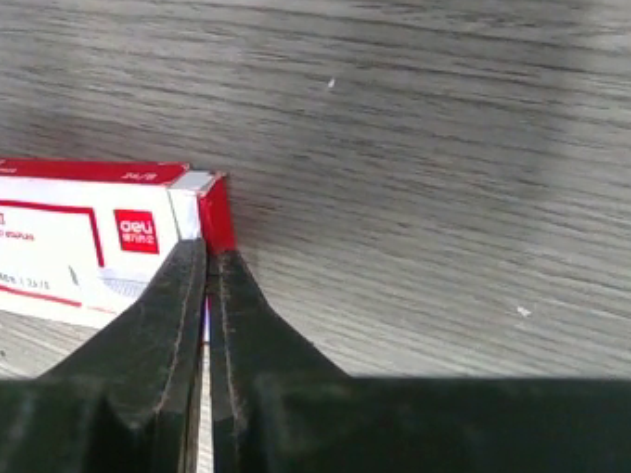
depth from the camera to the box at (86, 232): 6.1 in
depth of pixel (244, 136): 5.6 in
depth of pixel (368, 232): 5.6 in
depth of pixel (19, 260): 6.6 in
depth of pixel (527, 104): 4.7 in
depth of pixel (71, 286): 6.5 in
